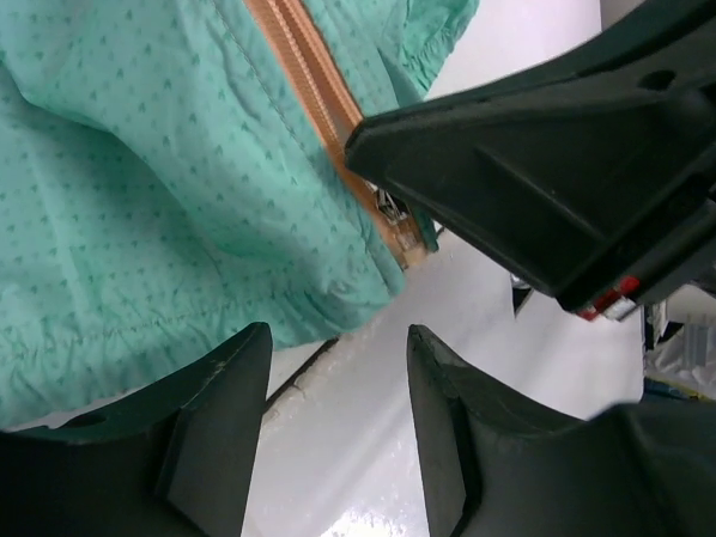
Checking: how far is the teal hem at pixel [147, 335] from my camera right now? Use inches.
6.3 inches
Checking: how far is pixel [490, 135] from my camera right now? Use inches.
5.1 inches
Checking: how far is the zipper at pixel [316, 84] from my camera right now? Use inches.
5.5 inches
